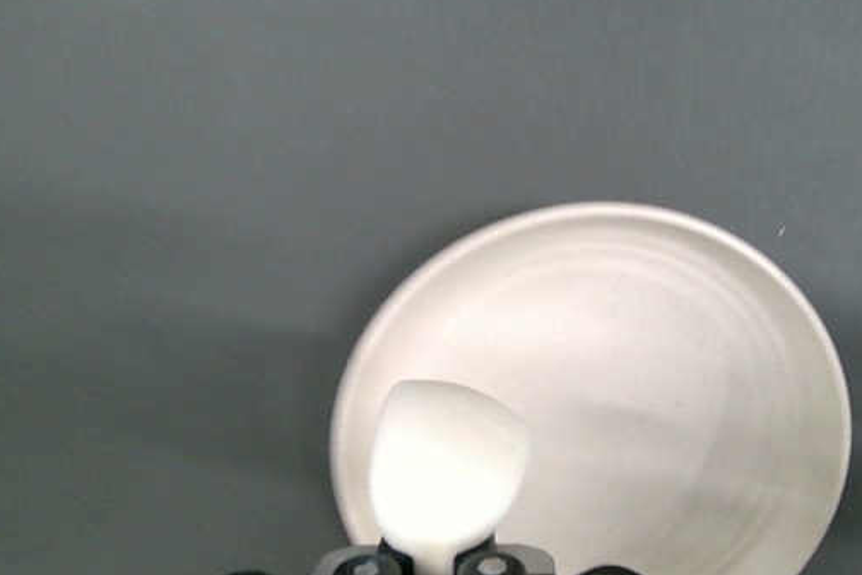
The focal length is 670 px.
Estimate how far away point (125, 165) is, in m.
0.257
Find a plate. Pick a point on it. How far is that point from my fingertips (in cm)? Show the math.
Where the fingertips would meet: pixel (447, 548), depth ~ 16.4 cm
Plate: pixel (667, 367), depth ~ 27.4 cm
Forward = object depth - fingertip depth = 27.4 - 16.4 = 11.0 cm
Right of the fingertips ~ 8.4 cm
Down from the fingertips ~ -3.4 cm
Straight-line distance = sqrt(forward**2 + right**2 + down**2) = sqrt(11.0**2 + 8.4**2 + (-3.4)**2) = 14.3 cm
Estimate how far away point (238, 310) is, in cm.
27.2
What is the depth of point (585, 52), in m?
0.249
